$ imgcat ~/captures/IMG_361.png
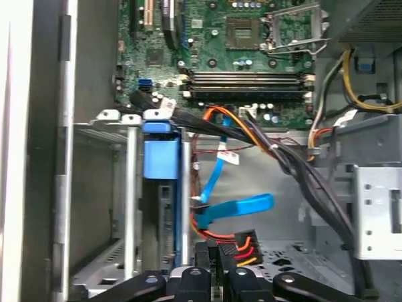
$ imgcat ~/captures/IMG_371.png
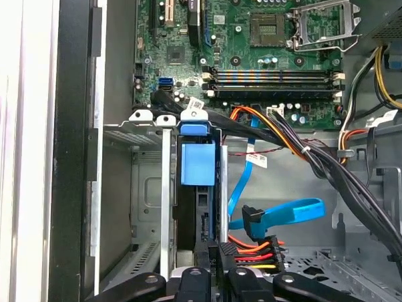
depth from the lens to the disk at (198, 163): 167 millimetres
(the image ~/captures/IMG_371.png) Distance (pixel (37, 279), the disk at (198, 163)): 295 millimetres
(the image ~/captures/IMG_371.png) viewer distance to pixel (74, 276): 147 millimetres
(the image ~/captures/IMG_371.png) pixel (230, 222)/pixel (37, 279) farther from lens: pixel (37, 279)
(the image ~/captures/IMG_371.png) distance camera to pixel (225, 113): 310 millimetres
